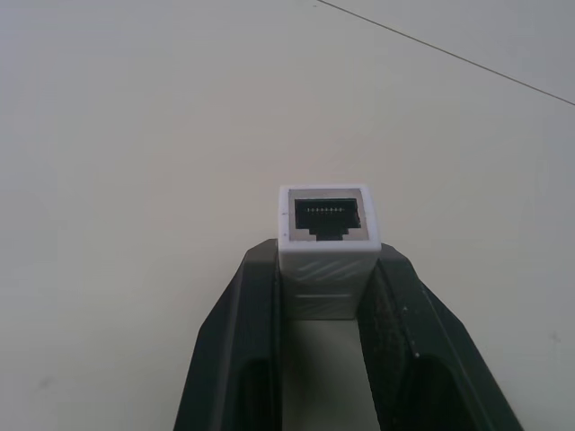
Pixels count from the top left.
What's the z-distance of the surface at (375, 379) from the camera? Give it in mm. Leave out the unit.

71

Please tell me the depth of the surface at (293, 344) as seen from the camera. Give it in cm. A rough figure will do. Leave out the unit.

9

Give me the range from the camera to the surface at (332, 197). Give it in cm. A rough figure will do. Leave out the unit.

8

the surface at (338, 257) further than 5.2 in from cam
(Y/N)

N

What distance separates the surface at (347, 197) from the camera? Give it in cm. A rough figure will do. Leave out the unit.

8

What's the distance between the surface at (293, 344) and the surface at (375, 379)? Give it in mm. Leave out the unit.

22

